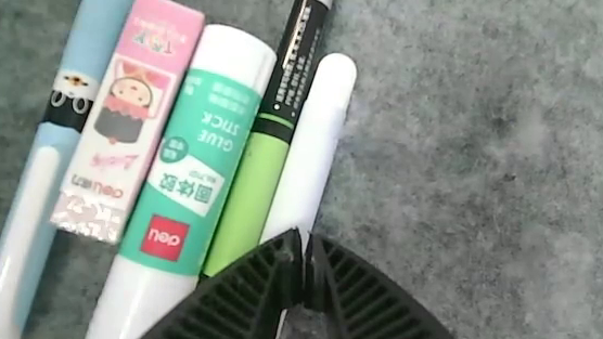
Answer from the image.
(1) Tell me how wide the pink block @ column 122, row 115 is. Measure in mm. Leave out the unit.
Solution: 17
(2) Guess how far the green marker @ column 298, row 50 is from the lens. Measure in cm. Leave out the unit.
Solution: 13.5
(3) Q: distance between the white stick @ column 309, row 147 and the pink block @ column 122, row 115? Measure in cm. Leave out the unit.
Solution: 4.7
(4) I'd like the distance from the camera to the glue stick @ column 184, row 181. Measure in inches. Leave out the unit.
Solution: 4.6
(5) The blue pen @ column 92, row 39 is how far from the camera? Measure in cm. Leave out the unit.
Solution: 12.2
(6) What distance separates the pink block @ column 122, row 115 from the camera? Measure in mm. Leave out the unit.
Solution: 117
